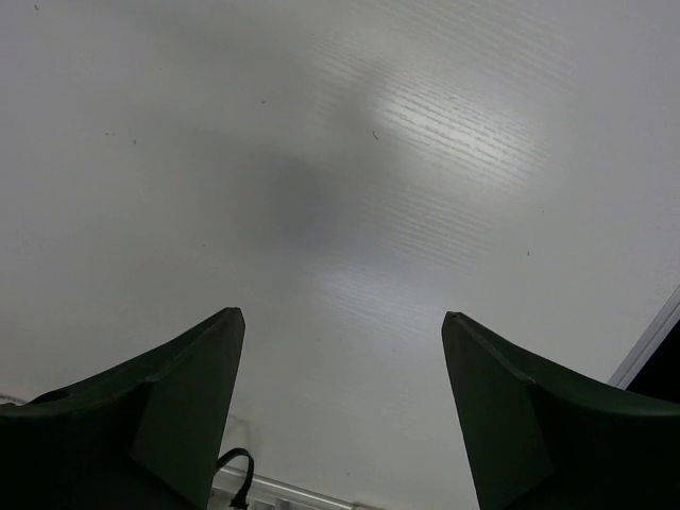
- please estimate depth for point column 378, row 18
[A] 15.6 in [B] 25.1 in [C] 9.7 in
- C
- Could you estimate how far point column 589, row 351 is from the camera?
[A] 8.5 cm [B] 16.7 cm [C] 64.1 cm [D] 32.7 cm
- D
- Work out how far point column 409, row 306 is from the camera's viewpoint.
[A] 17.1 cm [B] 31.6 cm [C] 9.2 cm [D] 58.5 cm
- B
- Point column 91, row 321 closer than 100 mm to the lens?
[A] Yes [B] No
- B
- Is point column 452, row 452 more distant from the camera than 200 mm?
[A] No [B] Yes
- B
